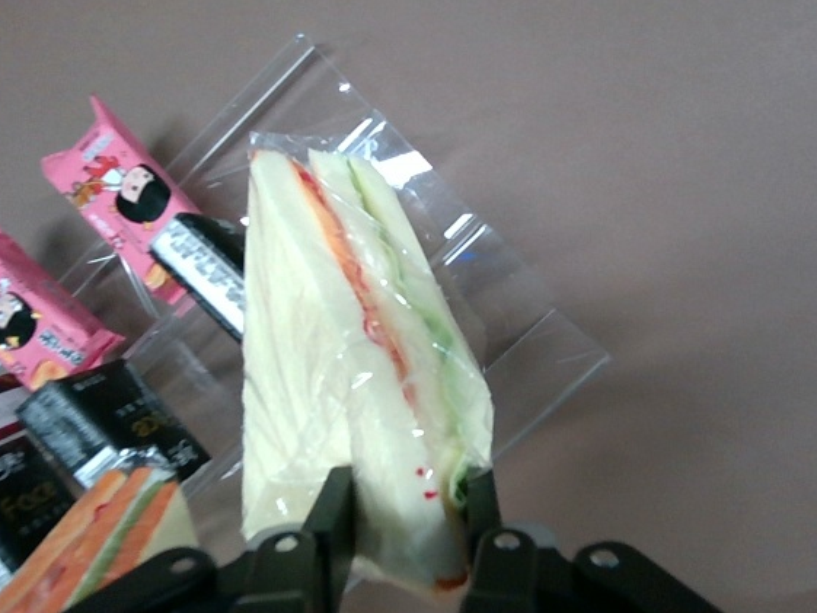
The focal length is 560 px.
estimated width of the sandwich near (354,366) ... 2.7 inches.
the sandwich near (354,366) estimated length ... 4.7 inches.
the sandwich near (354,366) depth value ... 5.5 inches.
